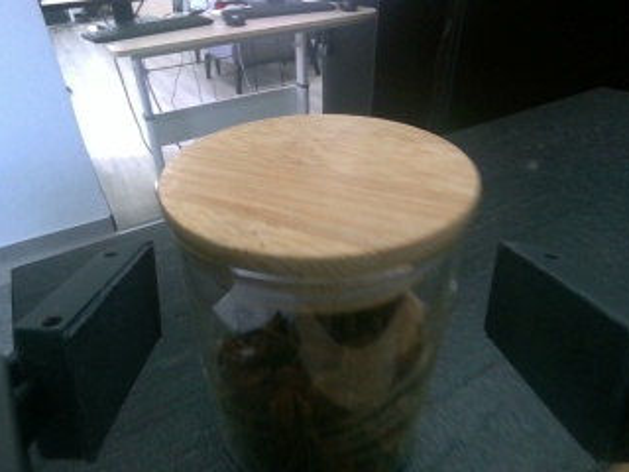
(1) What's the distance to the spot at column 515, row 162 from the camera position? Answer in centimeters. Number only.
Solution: 29.0
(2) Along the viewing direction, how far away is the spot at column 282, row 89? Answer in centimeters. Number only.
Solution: 198.9
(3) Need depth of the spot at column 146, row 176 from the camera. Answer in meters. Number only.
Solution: 2.140
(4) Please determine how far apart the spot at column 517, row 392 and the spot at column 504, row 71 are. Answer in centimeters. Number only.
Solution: 139.9
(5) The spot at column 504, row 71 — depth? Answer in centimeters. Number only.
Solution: 132.9
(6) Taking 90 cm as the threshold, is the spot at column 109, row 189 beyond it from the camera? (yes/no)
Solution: yes
